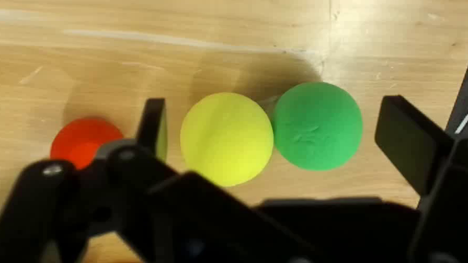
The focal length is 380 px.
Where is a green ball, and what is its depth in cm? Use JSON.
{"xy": [318, 126], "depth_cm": 23.8}
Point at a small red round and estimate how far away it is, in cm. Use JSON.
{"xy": [84, 139], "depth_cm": 23.4}
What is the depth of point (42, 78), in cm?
24.8
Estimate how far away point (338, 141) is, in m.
0.238
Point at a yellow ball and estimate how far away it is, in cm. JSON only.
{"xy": [227, 139], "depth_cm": 23.4}
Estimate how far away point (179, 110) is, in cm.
27.2
